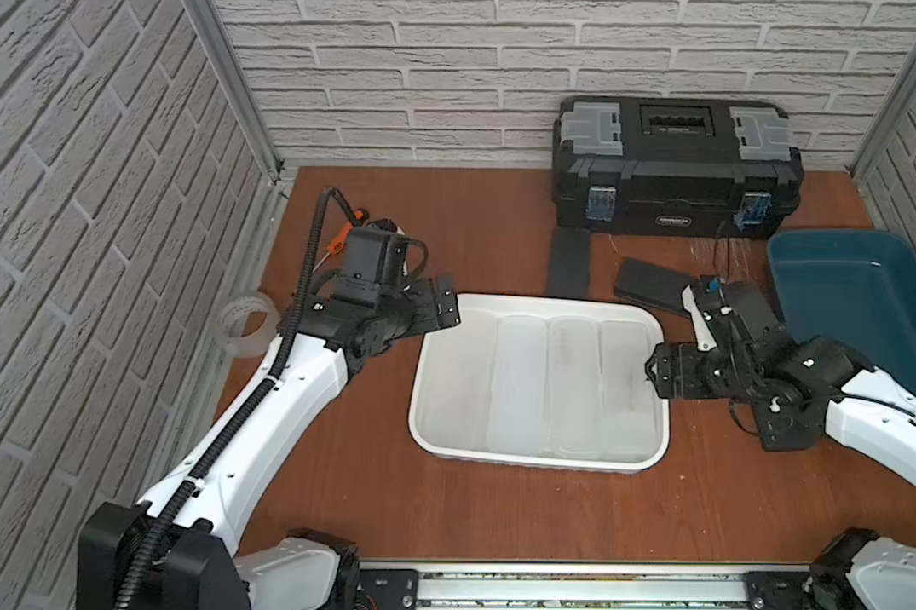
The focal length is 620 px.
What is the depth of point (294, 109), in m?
1.175
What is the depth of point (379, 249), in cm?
62.7
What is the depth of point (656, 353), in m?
0.748
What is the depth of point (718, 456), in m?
0.872
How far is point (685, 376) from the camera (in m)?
0.726
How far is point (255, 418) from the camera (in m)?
0.480
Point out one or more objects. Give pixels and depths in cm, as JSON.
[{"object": "black plastic toolbox", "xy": [624, 164], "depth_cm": 99.8}]
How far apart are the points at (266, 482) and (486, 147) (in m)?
0.854
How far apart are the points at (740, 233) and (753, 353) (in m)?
0.454
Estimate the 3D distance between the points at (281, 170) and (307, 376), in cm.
83.5
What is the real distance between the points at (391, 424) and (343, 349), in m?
0.394
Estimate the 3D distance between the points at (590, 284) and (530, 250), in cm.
12.9
